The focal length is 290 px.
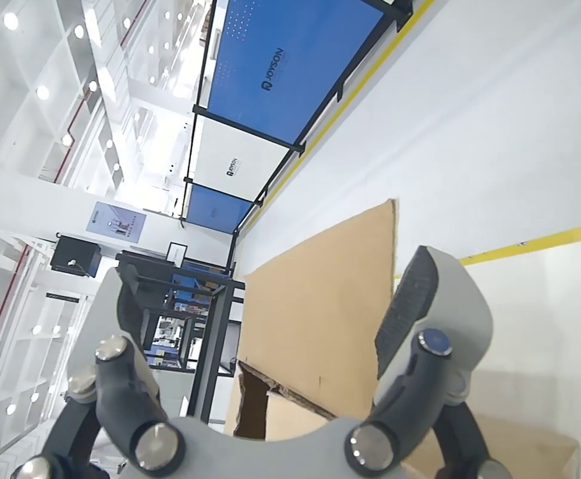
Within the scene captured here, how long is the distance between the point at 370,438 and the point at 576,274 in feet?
0.779

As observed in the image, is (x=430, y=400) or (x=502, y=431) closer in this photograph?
(x=430, y=400)

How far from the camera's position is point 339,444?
0.060m

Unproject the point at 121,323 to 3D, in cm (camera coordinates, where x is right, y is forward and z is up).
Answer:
(-5.2, 8.7, -2.6)

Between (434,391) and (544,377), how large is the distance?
21.5cm

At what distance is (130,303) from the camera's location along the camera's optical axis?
0.097 metres

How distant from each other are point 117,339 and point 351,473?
6.5 centimetres

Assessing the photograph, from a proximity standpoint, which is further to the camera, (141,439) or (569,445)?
(569,445)

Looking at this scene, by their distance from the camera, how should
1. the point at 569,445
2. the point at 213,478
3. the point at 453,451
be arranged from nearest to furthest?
the point at 213,478, the point at 453,451, the point at 569,445

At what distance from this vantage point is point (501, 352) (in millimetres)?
239

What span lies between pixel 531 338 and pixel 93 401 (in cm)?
28.2

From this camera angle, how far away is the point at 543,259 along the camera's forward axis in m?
0.226

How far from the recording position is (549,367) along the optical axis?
206 millimetres

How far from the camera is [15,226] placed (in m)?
2.617

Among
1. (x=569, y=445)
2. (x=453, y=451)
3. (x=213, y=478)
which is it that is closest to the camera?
(x=213, y=478)

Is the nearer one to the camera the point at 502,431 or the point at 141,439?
the point at 141,439

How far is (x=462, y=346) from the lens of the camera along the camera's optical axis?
3.06 inches

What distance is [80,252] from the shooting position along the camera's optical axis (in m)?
2.813

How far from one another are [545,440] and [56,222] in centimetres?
357.4

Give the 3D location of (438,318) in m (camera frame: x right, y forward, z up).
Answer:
(0.039, 0.079, -0.022)

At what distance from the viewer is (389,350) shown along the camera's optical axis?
85 millimetres

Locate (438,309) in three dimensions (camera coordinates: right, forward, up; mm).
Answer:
(40, 80, -20)

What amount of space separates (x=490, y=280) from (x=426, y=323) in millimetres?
233
